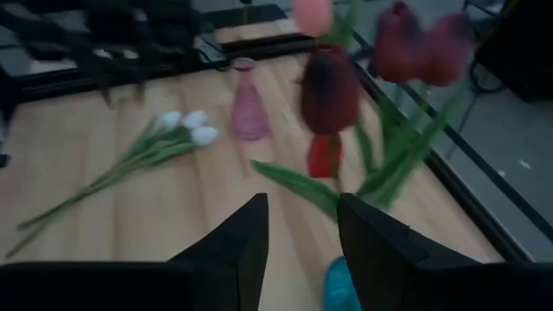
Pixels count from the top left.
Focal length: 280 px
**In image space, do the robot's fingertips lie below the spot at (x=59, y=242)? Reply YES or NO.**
NO.

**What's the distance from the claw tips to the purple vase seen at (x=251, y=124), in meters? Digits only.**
0.405

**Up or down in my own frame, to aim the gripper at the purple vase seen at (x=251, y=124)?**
down

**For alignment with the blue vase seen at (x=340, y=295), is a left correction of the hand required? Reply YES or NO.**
NO.

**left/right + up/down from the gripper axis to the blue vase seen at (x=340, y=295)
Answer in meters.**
right by 0.059 and down by 0.203

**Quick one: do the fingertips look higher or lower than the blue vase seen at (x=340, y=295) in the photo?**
Higher.

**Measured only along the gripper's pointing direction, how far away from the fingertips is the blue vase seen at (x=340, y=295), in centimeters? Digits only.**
14.6

